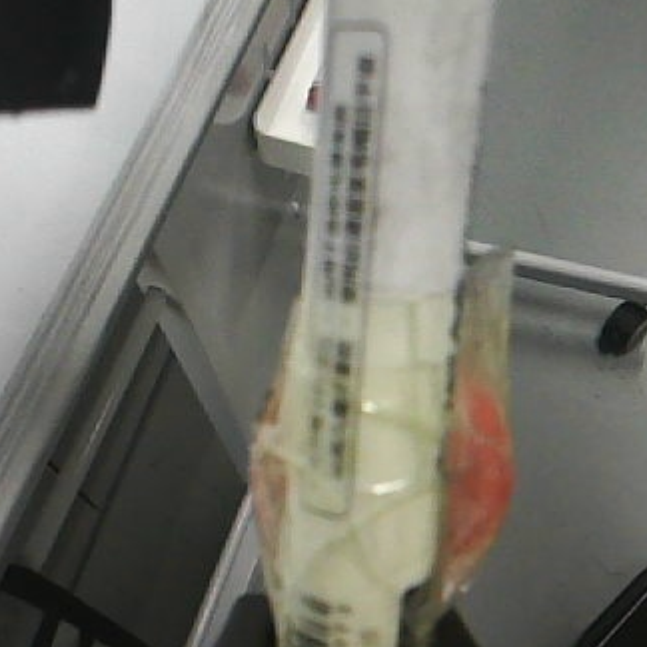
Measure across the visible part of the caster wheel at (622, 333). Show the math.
True span ~ 7.0 cm
Endpoints: (611, 356), (637, 305)
Span in pixels = sqrt((637 - 611)**2 + (356 - 305)**2) = 57 px
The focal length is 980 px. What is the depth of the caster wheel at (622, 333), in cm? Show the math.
Distance = focal length * true span / span in pixels = 980 * 7.0 / 57 = 120.4 cm
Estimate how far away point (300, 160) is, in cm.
51.3
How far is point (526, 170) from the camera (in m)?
1.31
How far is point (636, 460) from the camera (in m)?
1.14
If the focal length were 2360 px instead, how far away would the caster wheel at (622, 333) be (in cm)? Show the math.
Distance = focal length * true span / span in pixels = 2360 * 7.0 / 57 = 289.8 cm
